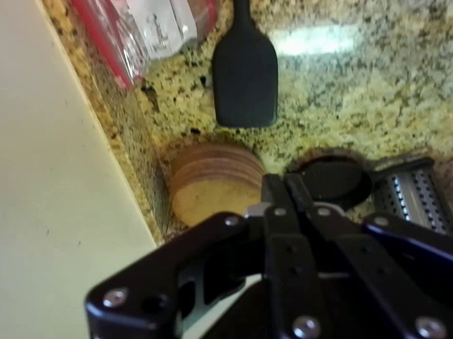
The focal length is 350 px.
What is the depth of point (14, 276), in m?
0.306
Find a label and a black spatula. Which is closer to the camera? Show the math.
Label: pixel (166, 47), depth ≈ 40.7 cm
Black spatula: pixel (244, 61), depth ≈ 48.2 cm
Comparison: 40.7 < 48.2
Closer: label
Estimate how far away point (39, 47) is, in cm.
34.7
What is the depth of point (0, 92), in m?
0.292
